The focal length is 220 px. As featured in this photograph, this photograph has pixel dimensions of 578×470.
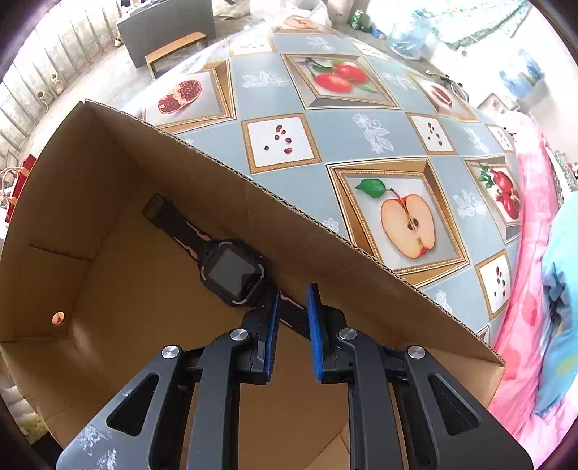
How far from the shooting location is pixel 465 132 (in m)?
0.254

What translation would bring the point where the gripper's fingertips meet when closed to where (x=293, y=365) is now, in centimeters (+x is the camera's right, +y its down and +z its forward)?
(-0.3, 6.6, 3.4)

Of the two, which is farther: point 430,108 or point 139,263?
point 430,108

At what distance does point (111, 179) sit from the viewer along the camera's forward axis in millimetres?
138

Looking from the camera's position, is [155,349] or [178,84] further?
[178,84]

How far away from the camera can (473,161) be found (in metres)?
0.240

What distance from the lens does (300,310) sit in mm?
168

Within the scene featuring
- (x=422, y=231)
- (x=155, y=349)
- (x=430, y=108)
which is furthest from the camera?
(x=430, y=108)

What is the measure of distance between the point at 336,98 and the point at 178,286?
27.1 cm

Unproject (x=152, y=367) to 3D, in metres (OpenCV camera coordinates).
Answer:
(-0.045, 0.040, 0.051)

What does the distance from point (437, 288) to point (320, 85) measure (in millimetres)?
277

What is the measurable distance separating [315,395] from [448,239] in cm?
20.7

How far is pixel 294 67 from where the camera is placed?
24.5 centimetres

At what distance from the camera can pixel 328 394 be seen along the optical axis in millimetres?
159

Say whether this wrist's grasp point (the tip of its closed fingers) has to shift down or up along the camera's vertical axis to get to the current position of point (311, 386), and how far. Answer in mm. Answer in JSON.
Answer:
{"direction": "down", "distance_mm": 87}

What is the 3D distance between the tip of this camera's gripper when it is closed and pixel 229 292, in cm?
5.2

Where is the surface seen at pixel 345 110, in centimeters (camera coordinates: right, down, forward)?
(6.0, -15.6, 23.0)

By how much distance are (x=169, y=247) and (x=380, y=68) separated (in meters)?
0.401

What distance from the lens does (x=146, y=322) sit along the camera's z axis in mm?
156

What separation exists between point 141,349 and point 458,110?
561mm

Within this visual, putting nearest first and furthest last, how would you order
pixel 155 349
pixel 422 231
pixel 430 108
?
pixel 155 349, pixel 422 231, pixel 430 108

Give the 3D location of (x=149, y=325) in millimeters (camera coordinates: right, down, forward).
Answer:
(-130, 75, 156)

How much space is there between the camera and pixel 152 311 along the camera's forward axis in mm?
160

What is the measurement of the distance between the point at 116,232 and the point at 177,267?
0.266 feet

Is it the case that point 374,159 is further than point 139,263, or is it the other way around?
point 374,159

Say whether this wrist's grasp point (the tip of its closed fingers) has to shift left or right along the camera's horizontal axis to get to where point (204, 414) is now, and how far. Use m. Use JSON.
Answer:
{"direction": "left", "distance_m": 0.023}

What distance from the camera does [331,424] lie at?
151mm
